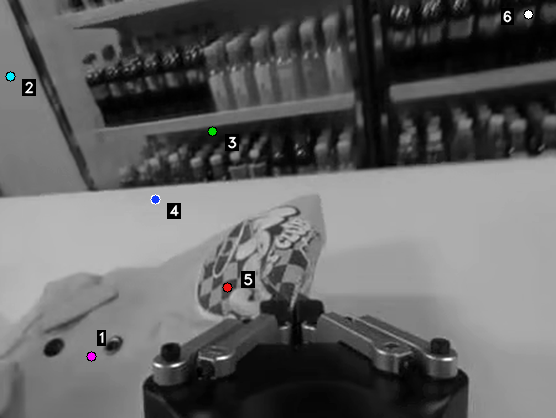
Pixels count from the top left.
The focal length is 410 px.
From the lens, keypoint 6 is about 101.5 centimeters away.
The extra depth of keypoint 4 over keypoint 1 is 26.6 centimeters.
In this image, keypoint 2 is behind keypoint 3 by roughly 52.1 centimeters.
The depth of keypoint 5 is 28.2 centimeters.
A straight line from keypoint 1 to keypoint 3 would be 135.2 centimeters long.
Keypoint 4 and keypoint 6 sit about 101.8 centimeters from each other.
